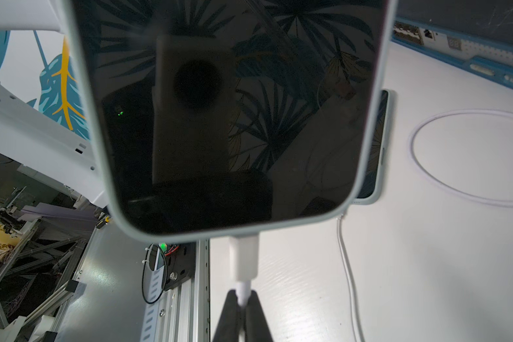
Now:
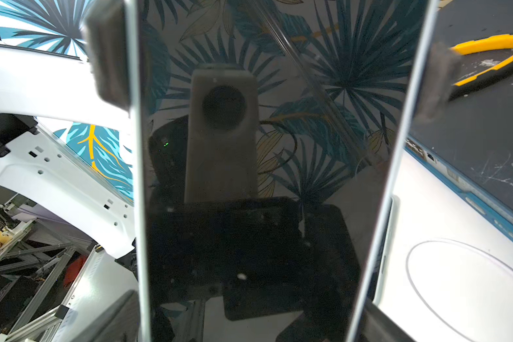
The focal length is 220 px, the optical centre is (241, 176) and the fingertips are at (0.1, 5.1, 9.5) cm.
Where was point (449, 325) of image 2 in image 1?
[459, 192]
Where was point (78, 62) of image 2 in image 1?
out of view
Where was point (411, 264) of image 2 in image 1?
[416, 146]
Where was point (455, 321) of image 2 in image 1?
[466, 187]
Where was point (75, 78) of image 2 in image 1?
out of view
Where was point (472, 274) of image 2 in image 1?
[483, 137]
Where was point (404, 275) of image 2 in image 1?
[410, 160]
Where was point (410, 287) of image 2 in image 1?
[419, 170]
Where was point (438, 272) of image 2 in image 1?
[446, 147]
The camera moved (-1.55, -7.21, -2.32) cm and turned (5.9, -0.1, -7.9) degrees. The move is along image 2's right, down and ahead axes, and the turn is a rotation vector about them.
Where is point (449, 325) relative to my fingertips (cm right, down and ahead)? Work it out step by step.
In image 1: (459, 192)
Lens distortion: small, but non-square pixels can throw off triangulation
Estimated depth ≈ 20.4 cm
Right of the camera ≈ 19.3 cm
Down from the camera ≈ 12.9 cm
From the fingertips = (right, down, depth) − fingertips = (19.3, 12.9, 20.4) − (0.1, 5.1, 9.5) = (19.2, 7.8, 10.9) cm
Is that point where the fingertips would close? no
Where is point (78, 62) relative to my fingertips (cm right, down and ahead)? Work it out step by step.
In image 1: out of view, so can't triangulate
Estimated depth ≈ 20.9 cm
Right of the camera ≈ -15.5 cm
Down from the camera ≈ -10.1 cm
From the fingertips = (right, down, depth) − fingertips = (-15.5, -10.1, 20.9) − (0.1, 5.1, 9.5) = (-15.6, -15.2, 11.4) cm
Is that point where the fingertips would close? no
